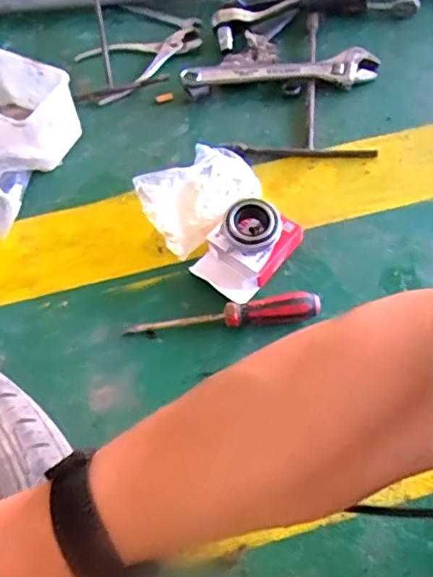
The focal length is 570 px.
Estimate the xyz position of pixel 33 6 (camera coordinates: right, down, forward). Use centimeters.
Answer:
(-29.1, -44.9, 89.2)

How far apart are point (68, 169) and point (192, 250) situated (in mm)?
229

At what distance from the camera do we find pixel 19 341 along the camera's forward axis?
0.659 metres

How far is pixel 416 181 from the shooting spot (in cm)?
74.5

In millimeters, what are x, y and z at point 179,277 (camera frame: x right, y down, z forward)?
(-44, -14, 685)

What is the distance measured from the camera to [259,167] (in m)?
0.758

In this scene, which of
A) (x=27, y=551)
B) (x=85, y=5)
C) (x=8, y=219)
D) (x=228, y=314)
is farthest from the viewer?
(x=85, y=5)

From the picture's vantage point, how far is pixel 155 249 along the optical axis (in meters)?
0.721

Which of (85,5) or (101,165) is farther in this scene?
(85,5)

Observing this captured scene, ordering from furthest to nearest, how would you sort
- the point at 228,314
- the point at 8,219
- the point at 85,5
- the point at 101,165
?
the point at 85,5 > the point at 101,165 > the point at 8,219 > the point at 228,314

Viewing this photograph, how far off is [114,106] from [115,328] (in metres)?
0.347

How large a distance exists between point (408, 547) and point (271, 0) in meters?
0.786

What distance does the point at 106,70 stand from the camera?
847mm

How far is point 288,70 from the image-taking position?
799 mm

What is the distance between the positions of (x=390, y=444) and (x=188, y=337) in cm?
41.6

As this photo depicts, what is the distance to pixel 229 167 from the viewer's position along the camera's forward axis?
0.713 metres

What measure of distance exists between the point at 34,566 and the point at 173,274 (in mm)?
453

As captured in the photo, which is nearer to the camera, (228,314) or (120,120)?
(228,314)

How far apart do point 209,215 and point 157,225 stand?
0.066 metres

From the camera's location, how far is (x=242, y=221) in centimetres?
68.2

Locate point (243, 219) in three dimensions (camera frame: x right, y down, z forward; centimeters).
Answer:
(3.2, -8.4, 68.0)

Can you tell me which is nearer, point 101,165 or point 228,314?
point 228,314

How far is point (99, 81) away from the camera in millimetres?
831
